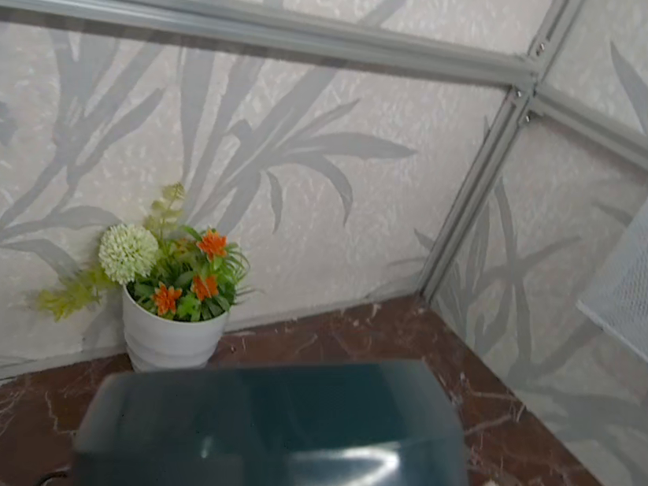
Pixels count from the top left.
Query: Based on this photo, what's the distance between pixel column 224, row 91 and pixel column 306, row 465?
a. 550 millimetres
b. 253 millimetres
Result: a
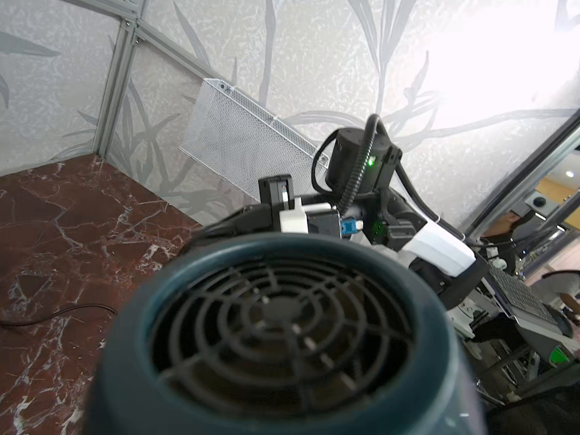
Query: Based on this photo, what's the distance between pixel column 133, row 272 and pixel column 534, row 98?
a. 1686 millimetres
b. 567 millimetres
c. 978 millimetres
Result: c
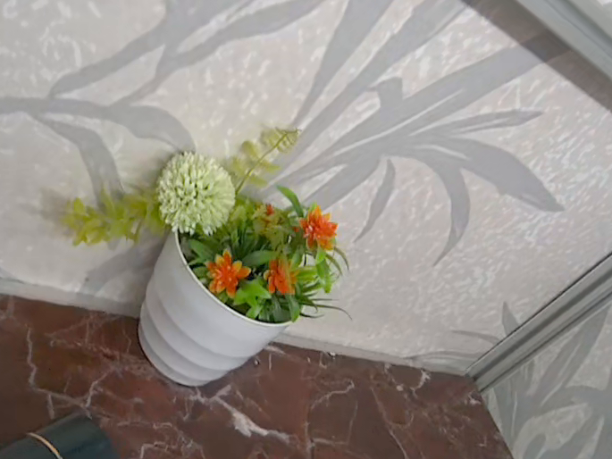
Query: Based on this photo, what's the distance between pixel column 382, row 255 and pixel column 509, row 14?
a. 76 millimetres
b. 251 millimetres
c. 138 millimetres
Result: b
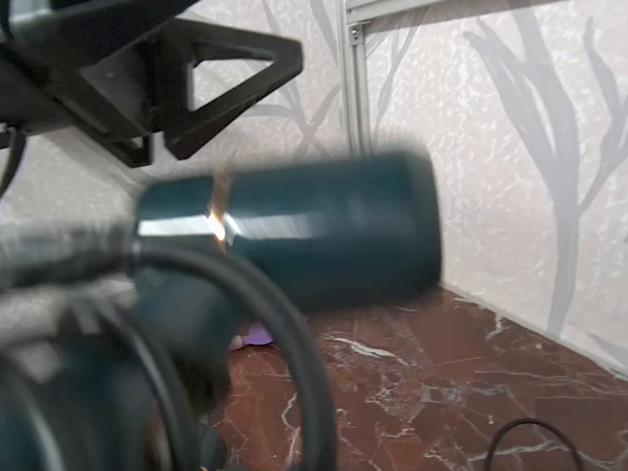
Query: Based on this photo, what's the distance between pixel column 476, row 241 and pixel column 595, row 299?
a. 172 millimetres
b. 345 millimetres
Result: a
